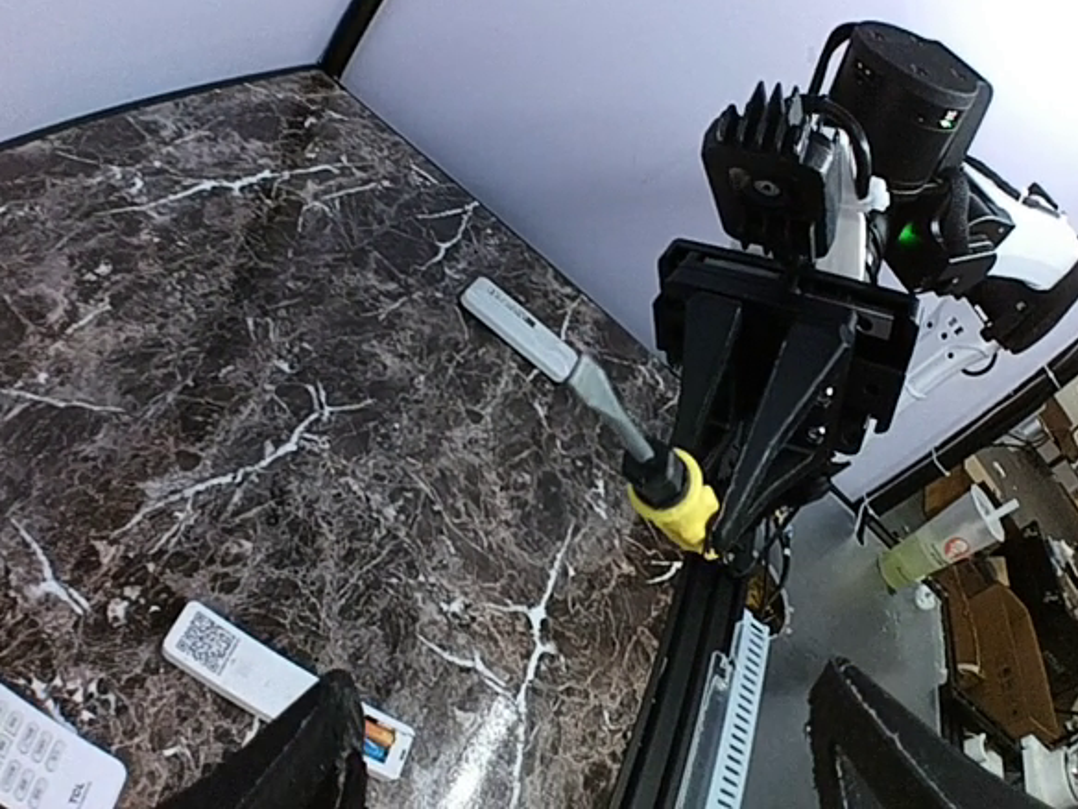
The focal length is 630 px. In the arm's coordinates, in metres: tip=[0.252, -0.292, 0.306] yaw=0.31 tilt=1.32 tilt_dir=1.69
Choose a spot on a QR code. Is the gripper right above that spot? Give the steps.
QR code: at (207, 641)
Where the gripper would land: (262, 808)
Gap right in the picture ≈ -0.052 m
Gap up in the picture ≈ 0.078 m
Picture right, in the arm's axes = (cos(yaw), sin(yaw)) = (cos(0.31), sin(0.31)) = (0.952, 0.305)
Picture up, in the arm's axes = (-sin(yaw), cos(yaw)) = (-0.305, 0.952)
Move = gap right × picture right + gap up × picture up = -0.052 × (0.952, 0.305) + 0.078 × (-0.305, 0.952) = (-0.073, 0.058) m
Goal = tip + move = (0.252, -0.292) + (-0.073, 0.058) = (0.179, -0.234) m
Distance to move = √((-0.073)² + 0.058²) = 0.093 m
Lined up (within 0.02 m)? 0.093 ≥ 0.02, so no
